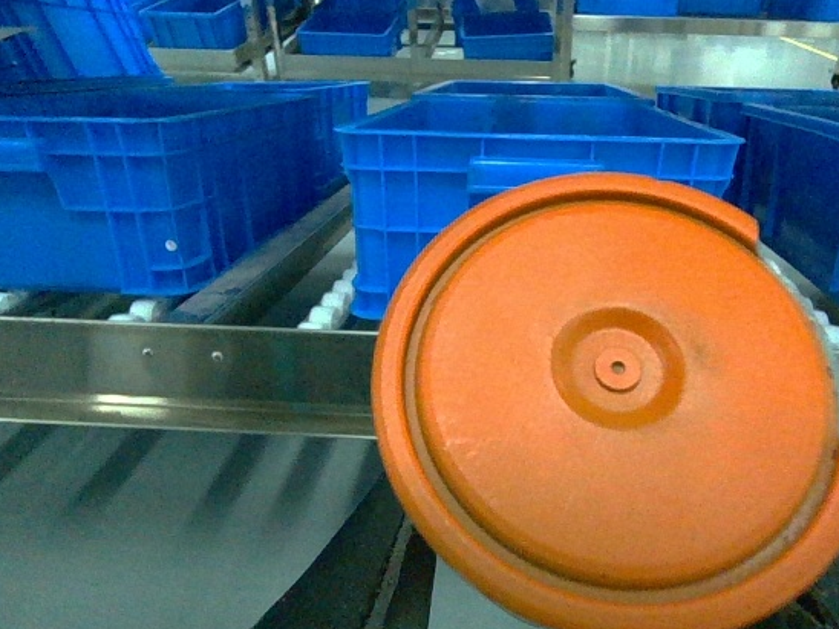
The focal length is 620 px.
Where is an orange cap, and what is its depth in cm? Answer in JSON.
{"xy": [605, 409], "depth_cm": 6.5}
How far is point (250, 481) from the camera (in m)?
0.898
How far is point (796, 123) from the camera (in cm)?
69.8
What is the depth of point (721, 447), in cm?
6.5
